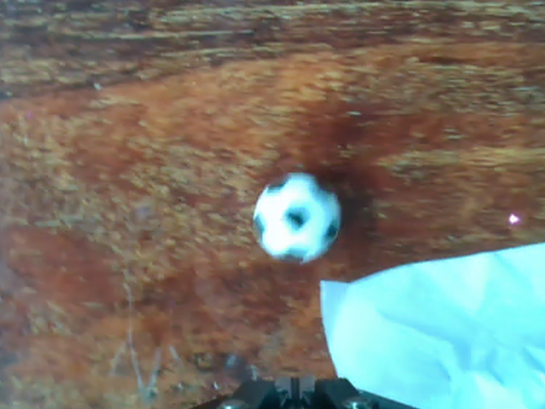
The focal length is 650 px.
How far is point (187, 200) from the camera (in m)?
0.287
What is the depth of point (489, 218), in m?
0.295
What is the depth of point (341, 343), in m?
0.285
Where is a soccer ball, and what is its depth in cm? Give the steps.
Pixel: (297, 211)
Edge pixels: (262, 191), (328, 246)
Size in pixels = sqrt((328 - 262)**2 + (246 - 191)**2) = 86 px
Physical size ~ 3.6 cm
Depth = focal length * physical size / size in pixels = 650 * 3.6 / 86 = 27.2 cm
